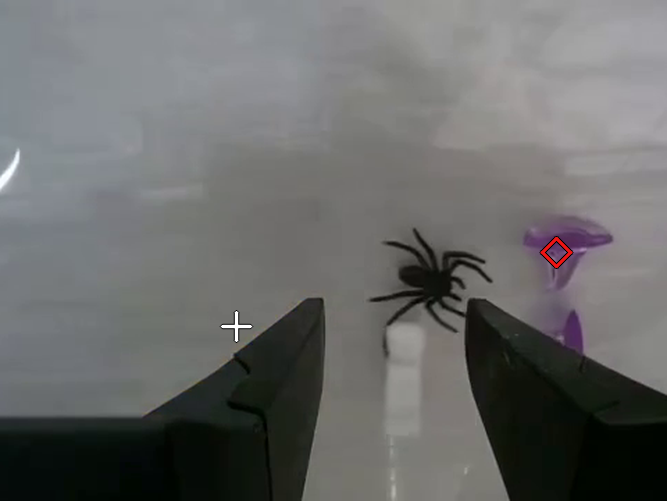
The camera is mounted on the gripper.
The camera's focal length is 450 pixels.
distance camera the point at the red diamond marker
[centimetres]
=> The photo places the point at the red diamond marker at a depth of 13.1 centimeters.
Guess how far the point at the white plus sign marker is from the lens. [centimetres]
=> The point at the white plus sign marker lies at roughly 14.7 centimeters from the camera.
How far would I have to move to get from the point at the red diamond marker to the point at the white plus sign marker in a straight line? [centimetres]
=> The point at the red diamond marker and the point at the white plus sign marker sit about 10.1 centimeters from each other.
